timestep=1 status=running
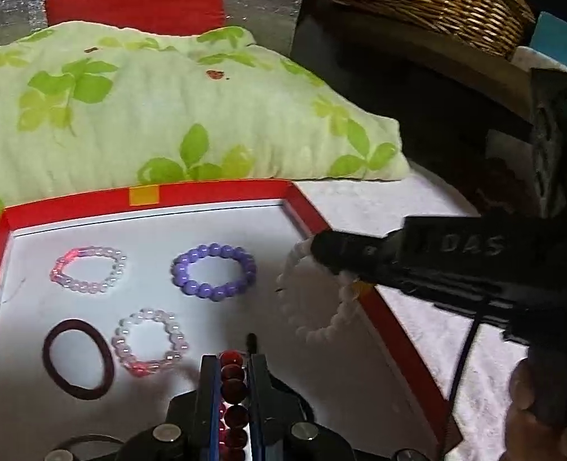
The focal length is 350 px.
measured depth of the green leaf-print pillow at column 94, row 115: 27 centimetres
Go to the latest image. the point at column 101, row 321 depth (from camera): 19 centimetres
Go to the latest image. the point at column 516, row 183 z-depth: 67 centimetres
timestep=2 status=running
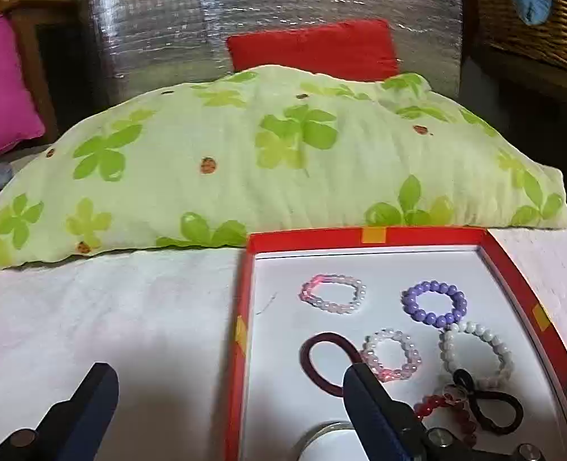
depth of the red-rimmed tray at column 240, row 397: 20 centimetres
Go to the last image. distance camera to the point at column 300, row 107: 43 centimetres
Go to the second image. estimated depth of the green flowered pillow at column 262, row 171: 37 centimetres
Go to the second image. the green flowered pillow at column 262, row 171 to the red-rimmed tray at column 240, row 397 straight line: 23 centimetres
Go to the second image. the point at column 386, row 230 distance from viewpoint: 35 centimetres
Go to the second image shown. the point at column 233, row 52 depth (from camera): 79 centimetres
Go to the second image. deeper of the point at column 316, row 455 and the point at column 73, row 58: The point at column 73, row 58
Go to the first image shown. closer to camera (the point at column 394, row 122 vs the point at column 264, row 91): The point at column 264, row 91
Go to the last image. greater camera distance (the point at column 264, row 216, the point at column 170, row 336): The point at column 264, row 216
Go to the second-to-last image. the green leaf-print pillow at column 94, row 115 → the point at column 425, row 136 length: 86 centimetres
